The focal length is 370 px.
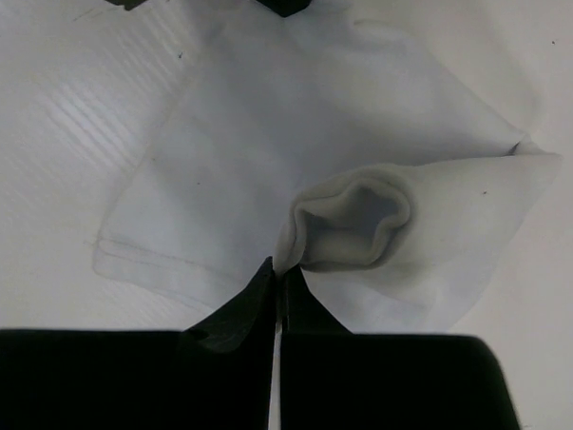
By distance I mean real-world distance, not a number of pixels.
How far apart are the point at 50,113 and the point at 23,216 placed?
0.06 metres

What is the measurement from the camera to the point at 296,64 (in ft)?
0.55

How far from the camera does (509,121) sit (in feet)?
0.63

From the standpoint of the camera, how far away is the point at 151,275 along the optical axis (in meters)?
0.21

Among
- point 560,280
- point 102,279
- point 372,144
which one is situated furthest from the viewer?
point 560,280

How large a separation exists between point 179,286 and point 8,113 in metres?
0.12

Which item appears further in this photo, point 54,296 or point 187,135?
point 54,296

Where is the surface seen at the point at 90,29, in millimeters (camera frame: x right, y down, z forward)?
(-81, -77, 155)

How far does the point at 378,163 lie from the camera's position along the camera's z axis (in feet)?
0.63

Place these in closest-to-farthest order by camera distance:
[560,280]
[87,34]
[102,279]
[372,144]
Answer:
1. [87,34]
2. [372,144]
3. [102,279]
4. [560,280]

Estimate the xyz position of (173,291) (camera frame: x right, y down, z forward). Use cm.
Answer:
(-6.6, 4.5, 22.0)

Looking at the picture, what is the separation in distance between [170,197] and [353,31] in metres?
0.12

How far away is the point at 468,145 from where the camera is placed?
0.19 meters

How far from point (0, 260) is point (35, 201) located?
0.04 metres

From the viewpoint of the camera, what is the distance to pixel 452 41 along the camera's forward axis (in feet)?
0.56

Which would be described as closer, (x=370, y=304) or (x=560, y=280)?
(x=370, y=304)

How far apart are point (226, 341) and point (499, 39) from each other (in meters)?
0.18

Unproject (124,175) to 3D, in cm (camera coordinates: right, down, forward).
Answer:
(-8.0, -1.9, 18.6)

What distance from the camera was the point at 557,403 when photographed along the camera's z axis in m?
0.32

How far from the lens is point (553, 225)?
0.23 meters

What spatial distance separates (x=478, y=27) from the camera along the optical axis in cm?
16.8

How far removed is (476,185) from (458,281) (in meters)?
0.06

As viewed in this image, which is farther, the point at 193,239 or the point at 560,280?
the point at 560,280
